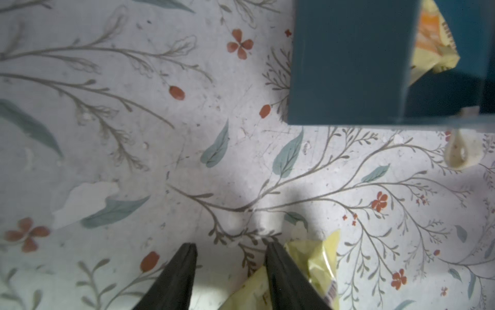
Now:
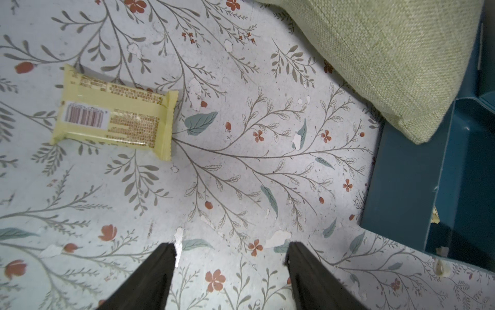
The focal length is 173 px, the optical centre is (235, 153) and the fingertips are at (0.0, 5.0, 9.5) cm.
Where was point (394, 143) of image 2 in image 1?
out of view
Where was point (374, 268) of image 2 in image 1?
[334, 189]
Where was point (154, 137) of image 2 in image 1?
out of view
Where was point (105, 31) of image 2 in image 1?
out of view
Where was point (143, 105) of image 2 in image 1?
out of view
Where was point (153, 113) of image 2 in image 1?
out of view
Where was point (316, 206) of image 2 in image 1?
[167, 109]
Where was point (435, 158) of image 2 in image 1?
out of view
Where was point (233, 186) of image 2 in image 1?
out of view
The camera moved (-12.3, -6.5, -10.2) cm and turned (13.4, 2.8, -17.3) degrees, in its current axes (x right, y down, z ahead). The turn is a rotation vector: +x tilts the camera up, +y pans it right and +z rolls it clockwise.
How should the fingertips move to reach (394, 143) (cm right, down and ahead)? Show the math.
In image 1: out of view, so can't triangulate
Depth ≈ 20.1 cm
Right of the camera = (x − centre x) × depth ÷ focal length = (394 − 235) × 20.1 ÷ 173 = 18.5 cm
Down from the camera = (y − centre y) × depth ÷ focal length = (143 − 153) × 20.1 ÷ 173 = -1.2 cm
Offset = (right, down, depth) − fingertips = (18.5, -1.2, 20.1) − (0.0, 5.0, 9.5) = (18.5, -6.2, 10.6) cm
Between the fingers? no
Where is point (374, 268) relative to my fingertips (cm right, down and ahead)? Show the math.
In image 1: (334, 189)
Lens distortion: small
Without the rotation = (334, 189) rotated by (-13.4, -2.8, 17.3) degrees = (310, 262)
Disparity in x = 310 − 374 = -64 px
Pixels from centre = 310 − 235 = 75 px
Depth = (focal length × move right − pixels from centre × move ahead) ÷ disparity = (173 × (-12.3) − 75 × (-10.2)) ÷ (-64) = (-2127.9 − (-765)) ÷ (-64) = -1362.9 ÷ (-64) = 21.3 cm
Right of the camera ≈ 17.2 cm
Down from the camera ≈ 13.3 cm
Offset = (right, down, depth) − fingertips = (17.2, 13.3, 21.3) − (0.0, 5.0, 9.5) = (17.2, 8.3, 11.8) cm
Between the fingers? no
